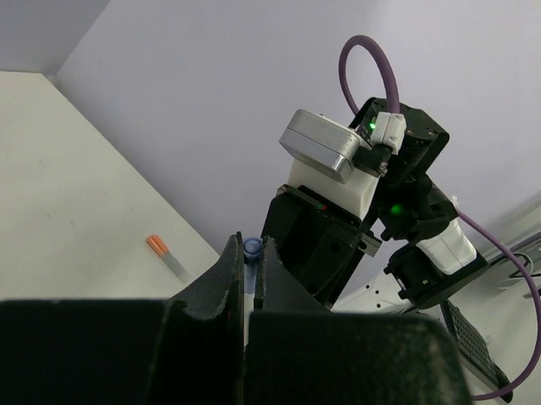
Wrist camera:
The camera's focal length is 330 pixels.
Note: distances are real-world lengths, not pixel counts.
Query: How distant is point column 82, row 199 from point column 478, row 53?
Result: around 839mm
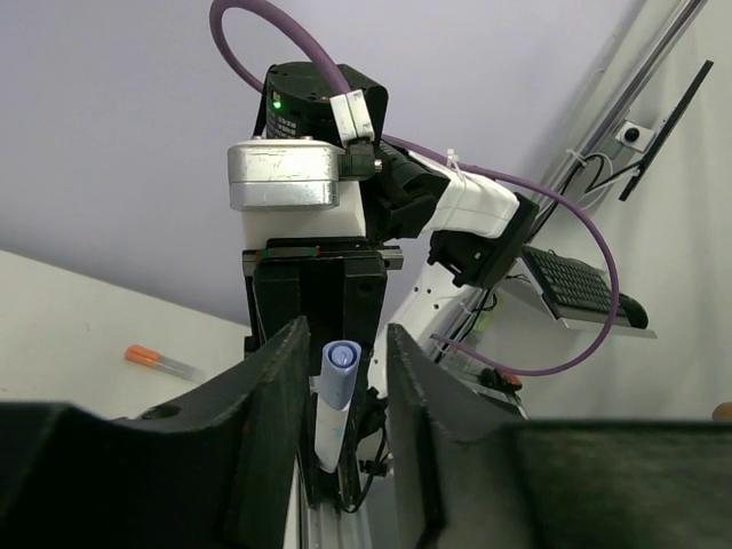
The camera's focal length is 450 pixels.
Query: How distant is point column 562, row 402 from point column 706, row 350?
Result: around 436mm
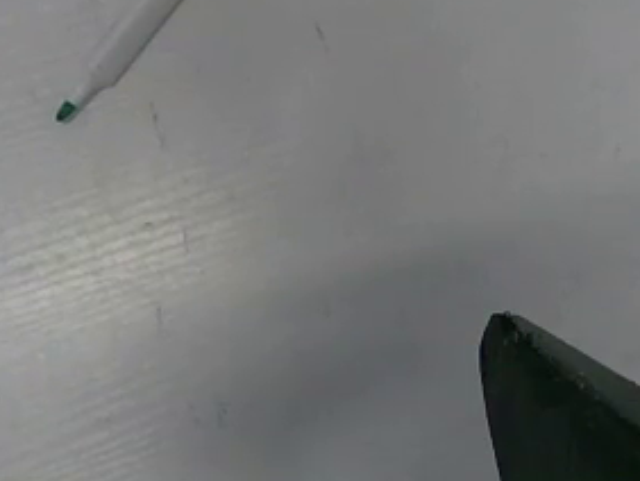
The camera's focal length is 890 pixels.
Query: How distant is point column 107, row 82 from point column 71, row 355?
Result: around 95mm
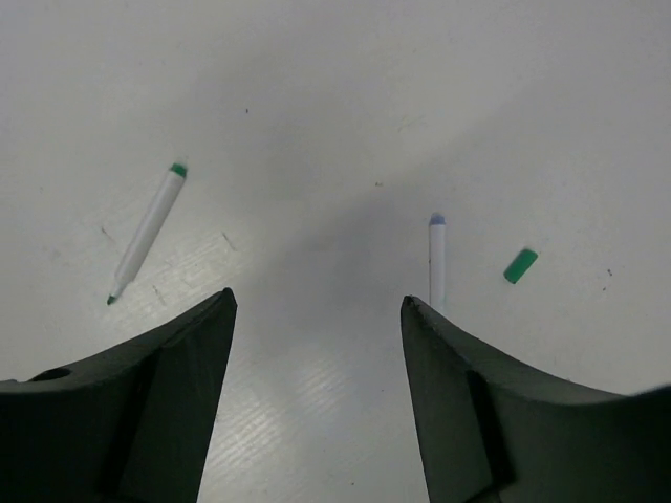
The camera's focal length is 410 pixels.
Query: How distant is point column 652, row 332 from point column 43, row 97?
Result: around 539mm
